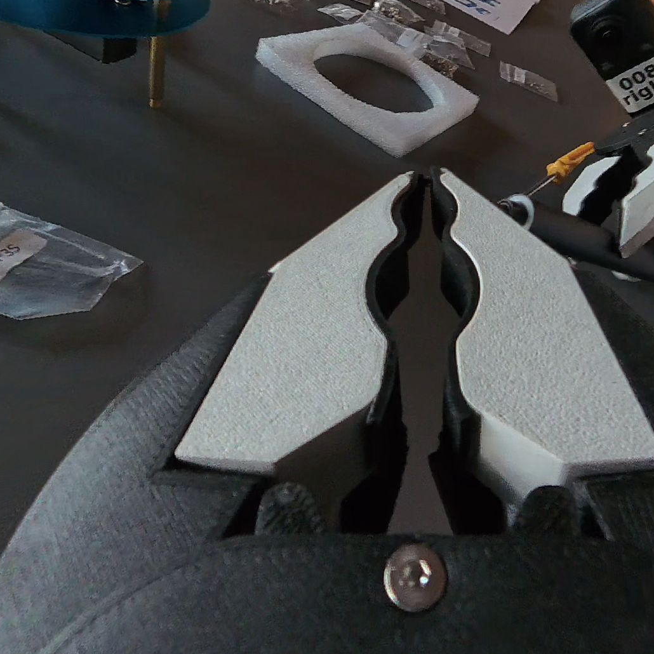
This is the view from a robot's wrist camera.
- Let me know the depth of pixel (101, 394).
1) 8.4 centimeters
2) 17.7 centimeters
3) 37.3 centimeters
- 2
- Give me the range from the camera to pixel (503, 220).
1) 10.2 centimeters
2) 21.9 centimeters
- 1
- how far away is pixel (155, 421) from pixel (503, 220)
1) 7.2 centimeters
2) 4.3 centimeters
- 1
